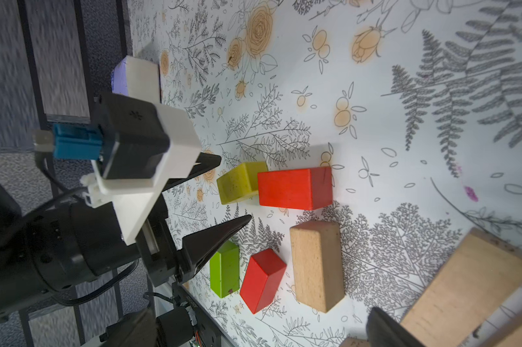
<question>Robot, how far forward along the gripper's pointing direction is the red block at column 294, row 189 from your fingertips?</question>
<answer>0.088 m</answer>
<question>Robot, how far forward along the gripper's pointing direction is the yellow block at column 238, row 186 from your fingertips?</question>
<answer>0.140 m</answer>
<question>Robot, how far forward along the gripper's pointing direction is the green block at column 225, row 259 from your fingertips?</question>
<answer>0.151 m</answer>
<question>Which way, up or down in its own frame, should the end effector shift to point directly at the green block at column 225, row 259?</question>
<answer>Down</answer>
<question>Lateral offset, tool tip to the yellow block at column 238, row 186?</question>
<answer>Left by 0.021 m</answer>
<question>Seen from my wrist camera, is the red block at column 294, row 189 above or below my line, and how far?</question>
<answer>Up by 0.017 m</answer>
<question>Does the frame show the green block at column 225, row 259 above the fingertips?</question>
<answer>Yes</answer>
